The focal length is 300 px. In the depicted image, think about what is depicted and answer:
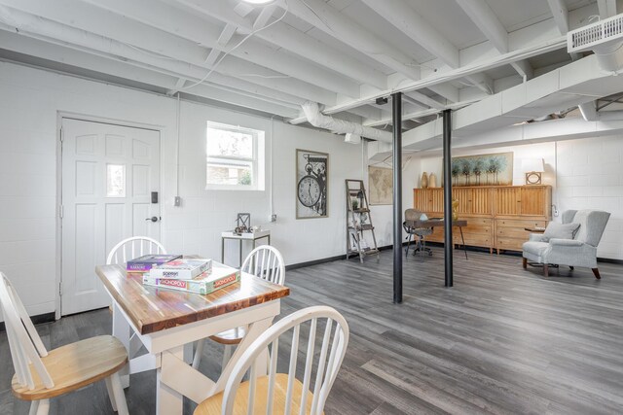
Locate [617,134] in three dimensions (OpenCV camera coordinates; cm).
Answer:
(497, -118, 491)

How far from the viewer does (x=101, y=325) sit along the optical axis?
2.89 meters

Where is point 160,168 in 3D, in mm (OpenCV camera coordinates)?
(-1831, -471, 3662)

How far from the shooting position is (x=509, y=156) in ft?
21.1

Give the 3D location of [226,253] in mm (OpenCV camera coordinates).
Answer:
(-1205, 647, 4285)

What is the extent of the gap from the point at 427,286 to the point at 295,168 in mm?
2701

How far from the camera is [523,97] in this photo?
3176 mm

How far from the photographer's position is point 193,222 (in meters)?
3.94

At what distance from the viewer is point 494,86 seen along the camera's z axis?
3867 mm

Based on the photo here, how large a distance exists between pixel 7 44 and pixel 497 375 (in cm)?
460

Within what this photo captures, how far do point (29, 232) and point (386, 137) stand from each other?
4994 millimetres

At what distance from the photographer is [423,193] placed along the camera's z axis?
758 cm

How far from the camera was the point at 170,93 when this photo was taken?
3.66 metres

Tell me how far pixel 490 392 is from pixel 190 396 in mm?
1766

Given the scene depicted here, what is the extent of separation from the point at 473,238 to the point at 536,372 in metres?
4.94

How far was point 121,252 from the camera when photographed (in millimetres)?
2854

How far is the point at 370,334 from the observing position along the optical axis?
8.75ft

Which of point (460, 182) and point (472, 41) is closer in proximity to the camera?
point (472, 41)

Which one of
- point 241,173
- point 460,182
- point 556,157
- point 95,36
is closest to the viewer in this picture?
point 95,36

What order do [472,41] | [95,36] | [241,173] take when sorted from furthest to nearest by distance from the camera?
1. [241,173]
2. [472,41]
3. [95,36]

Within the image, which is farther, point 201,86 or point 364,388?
point 201,86

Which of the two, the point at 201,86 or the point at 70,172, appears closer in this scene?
the point at 70,172

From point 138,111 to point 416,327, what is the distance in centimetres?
376
